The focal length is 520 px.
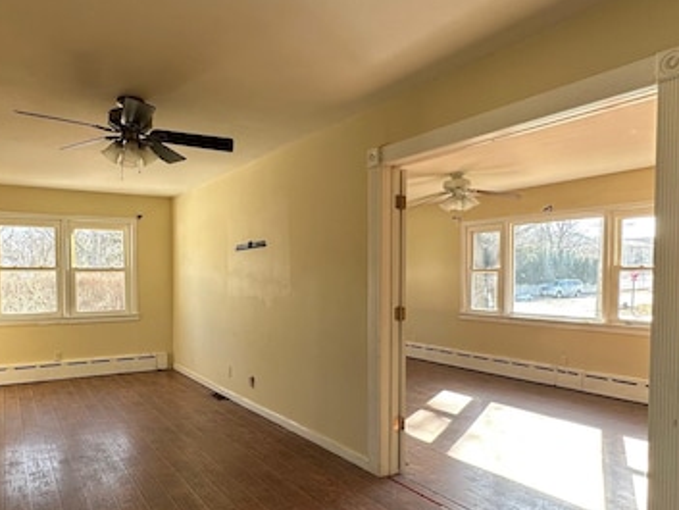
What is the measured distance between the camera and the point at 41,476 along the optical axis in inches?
122

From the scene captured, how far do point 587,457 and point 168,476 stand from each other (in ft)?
9.61

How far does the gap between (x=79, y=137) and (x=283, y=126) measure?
1.58 metres

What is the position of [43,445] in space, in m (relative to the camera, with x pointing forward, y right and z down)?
(3.67, -2.29, 1.47)

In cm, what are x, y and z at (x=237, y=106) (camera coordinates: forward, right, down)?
(336, -67, -93)

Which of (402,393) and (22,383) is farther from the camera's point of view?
(22,383)

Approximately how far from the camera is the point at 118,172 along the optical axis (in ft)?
17.0

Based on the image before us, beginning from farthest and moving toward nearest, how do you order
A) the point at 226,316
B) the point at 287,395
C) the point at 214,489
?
the point at 226,316 → the point at 287,395 → the point at 214,489

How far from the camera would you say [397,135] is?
3.34 meters

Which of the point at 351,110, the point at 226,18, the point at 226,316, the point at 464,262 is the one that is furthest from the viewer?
the point at 464,262

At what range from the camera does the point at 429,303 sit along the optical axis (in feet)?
26.2

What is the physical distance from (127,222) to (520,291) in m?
5.11

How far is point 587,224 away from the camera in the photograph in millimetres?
6271

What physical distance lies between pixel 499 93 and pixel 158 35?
1.65 metres

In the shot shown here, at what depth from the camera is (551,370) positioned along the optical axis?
634 centimetres

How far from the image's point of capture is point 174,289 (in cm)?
684

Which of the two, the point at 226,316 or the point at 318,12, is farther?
the point at 226,316

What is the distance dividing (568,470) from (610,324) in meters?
2.82

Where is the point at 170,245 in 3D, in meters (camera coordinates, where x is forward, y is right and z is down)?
(6.87, -2.32, -0.11)

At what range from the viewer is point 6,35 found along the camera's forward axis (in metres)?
2.27

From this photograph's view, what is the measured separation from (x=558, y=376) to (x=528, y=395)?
0.72m

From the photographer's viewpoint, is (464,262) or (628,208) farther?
(464,262)

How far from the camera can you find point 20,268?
5816 millimetres
